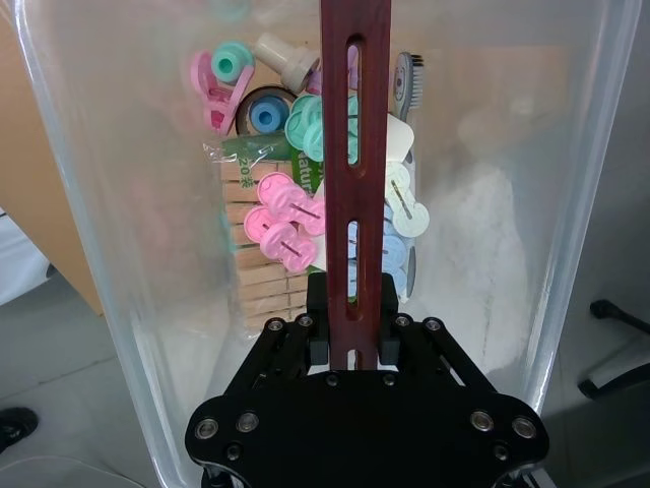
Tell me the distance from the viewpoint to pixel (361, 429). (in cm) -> About 10.8 centimeters from the camera.
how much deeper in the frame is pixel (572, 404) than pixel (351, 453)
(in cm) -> I'd say 136.3 centimeters.
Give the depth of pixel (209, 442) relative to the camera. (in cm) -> Maybe 10.7 centimeters.
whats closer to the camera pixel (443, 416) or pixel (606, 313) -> Pixel (443, 416) is the nearer one.
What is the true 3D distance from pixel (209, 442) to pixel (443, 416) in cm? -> The distance is about 6.5 centimeters.
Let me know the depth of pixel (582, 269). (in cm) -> I'd estimate 123.2 centimeters.
